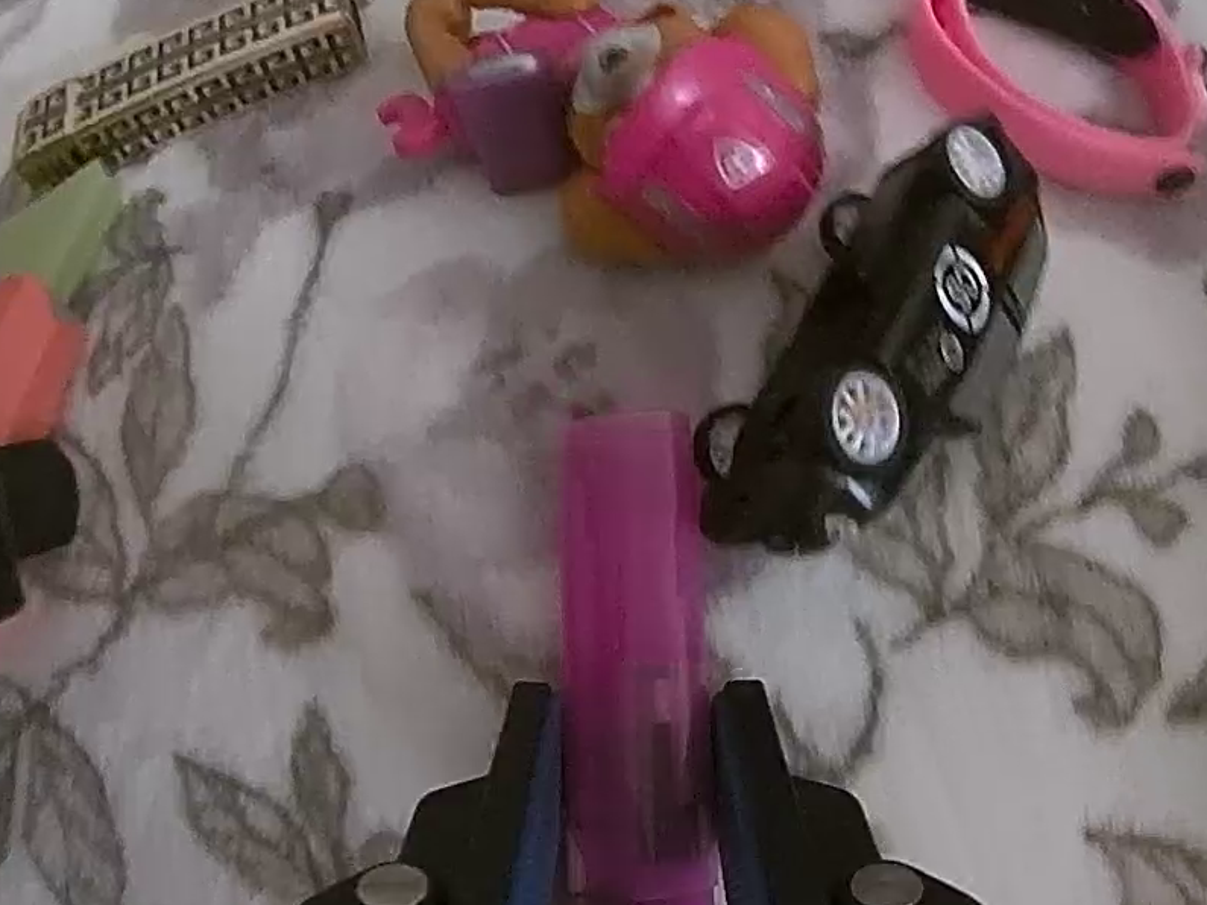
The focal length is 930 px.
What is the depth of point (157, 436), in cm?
14.8
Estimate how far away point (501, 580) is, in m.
0.135
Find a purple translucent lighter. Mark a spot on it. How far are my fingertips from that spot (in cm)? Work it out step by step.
Where the fingertips would meet: pixel (633, 722), depth ≈ 12.9 cm
Purple translucent lighter: pixel (629, 495), depth ≈ 12.5 cm
Ahead = object depth - fingertip depth = 12.5 - 12.9 = -0.4 cm
Right of the fingertips ≈ -0.1 cm
Down from the fingertips ≈ -3.2 cm
Total distance = √(ahead² + right² + down²) = √((-0.4)² + (-0.1)² + (-3.2)²) = 3.2 cm
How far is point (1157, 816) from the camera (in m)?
0.114
